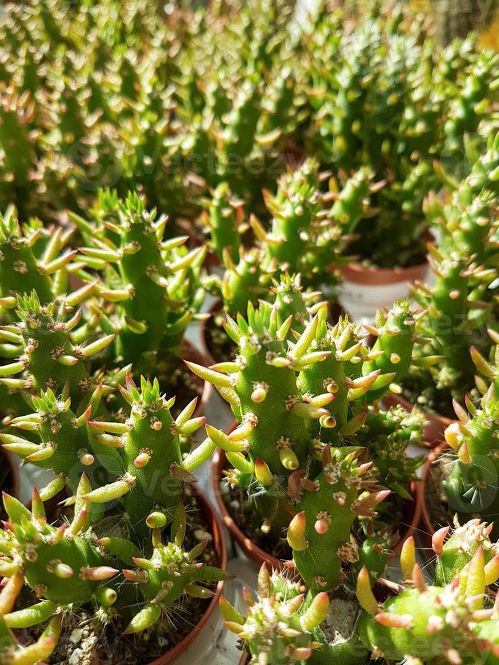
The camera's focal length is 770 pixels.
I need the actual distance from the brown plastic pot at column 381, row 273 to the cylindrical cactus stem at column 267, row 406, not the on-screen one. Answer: Around 188 mm.
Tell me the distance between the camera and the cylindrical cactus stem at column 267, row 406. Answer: Around 230 mm.
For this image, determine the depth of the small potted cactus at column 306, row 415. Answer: Around 228 mm.
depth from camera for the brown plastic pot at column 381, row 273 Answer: Around 399 mm.
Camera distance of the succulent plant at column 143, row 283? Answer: Around 288 mm.
